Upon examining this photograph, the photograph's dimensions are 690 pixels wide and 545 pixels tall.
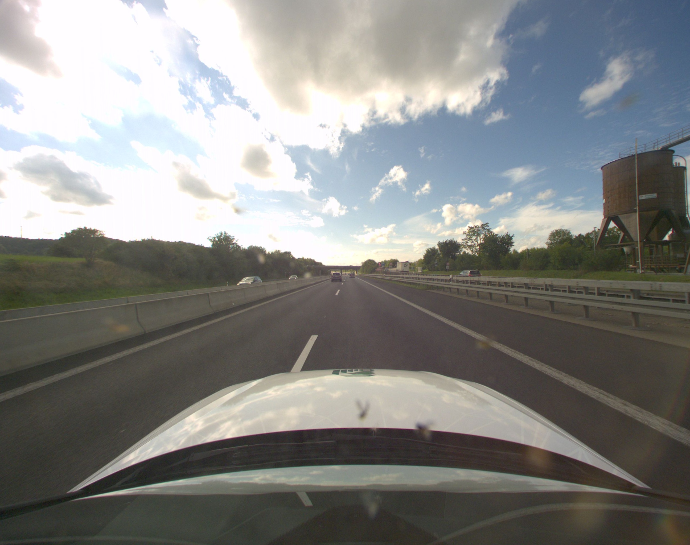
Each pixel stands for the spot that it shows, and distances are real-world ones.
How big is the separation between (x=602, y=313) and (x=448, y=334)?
6858 mm

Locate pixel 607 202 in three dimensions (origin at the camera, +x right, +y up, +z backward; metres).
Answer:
(35.75, 9.40, -35.82)

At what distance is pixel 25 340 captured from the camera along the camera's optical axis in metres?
4.44

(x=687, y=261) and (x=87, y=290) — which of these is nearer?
(x=87, y=290)

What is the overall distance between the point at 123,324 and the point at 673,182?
175 ft

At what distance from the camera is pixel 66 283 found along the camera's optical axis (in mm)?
23246

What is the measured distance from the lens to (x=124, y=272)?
32.2 meters

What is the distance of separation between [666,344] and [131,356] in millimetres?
10582

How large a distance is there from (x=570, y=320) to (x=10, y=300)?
32.9m

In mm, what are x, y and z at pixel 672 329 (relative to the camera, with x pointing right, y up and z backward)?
(8135, -1450, -6500)

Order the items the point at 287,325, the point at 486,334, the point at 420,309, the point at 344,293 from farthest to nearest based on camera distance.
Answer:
1. the point at 344,293
2. the point at 420,309
3. the point at 287,325
4. the point at 486,334

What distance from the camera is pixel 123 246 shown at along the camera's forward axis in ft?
113

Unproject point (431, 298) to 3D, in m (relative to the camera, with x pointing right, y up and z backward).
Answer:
(4.63, -1.56, -14.54)

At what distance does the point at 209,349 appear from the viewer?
5.26 metres

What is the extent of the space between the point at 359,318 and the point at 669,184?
46624 millimetres

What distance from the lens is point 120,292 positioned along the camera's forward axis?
2733cm

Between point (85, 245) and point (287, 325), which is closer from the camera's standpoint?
point (287, 325)

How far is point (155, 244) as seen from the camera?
40926 mm

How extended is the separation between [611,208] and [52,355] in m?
52.0

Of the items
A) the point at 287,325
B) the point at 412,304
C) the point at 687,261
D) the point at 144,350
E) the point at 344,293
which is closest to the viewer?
the point at 144,350

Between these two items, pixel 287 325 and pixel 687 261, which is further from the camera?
pixel 687 261

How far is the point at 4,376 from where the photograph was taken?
397 centimetres

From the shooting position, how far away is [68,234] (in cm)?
2735
